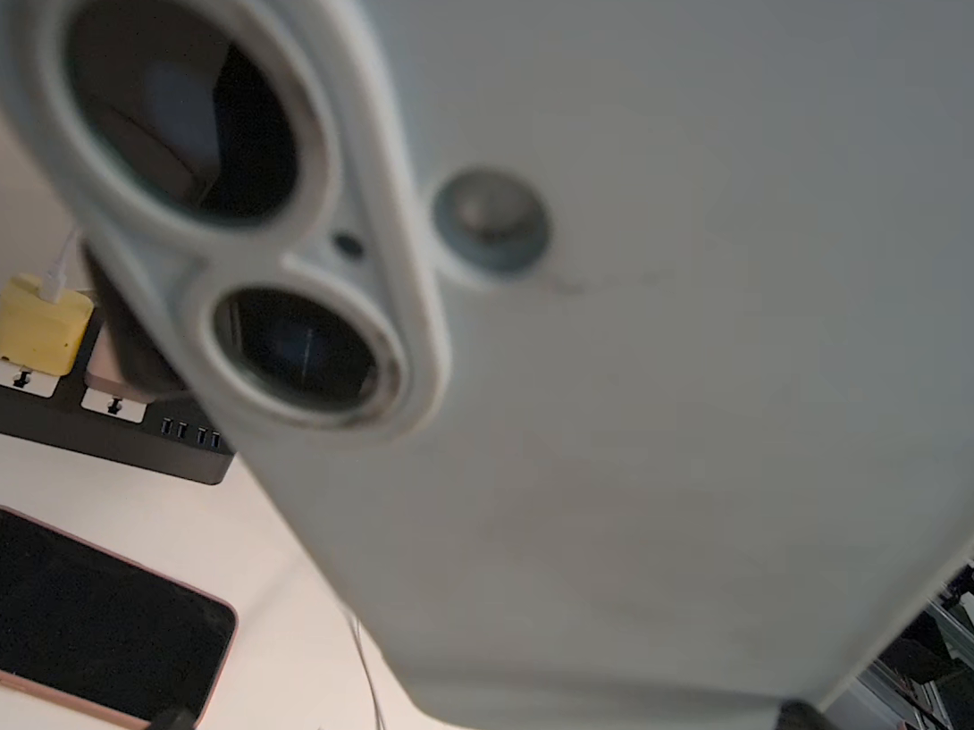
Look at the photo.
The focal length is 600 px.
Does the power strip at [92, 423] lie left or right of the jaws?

Left.

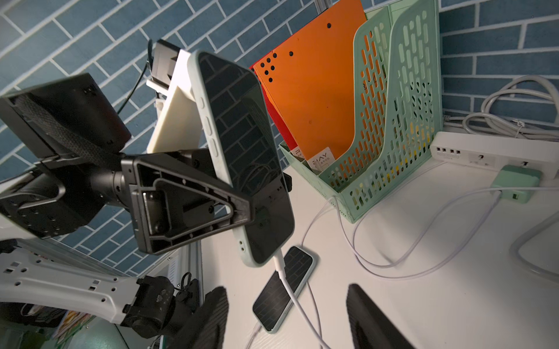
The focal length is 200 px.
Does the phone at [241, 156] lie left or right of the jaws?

Left.

